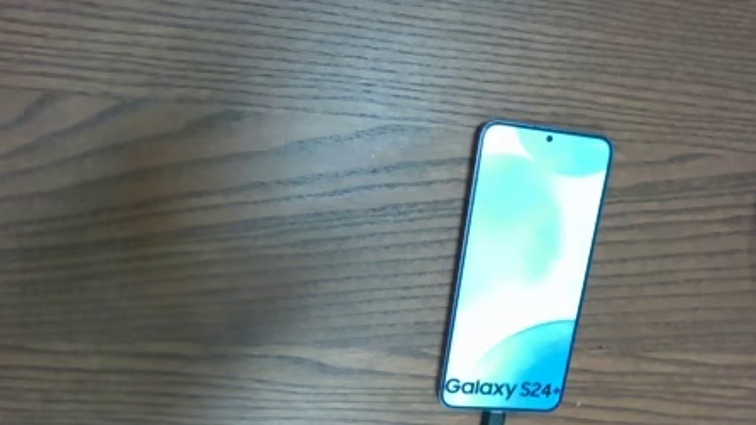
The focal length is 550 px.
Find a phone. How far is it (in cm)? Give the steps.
Location: (539, 180)
Edges: (501, 408), (547, 129)
Apparent span = √((547 - 501)² + (408 - 129)²) = 283 px
True span ≈ 15.6 cm
Depth = focal length · true span / apparent span = 550 · 15.6 / 283 = 30.3 cm
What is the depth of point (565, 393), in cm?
33.2
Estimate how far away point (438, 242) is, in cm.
29.8
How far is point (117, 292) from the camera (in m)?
0.277
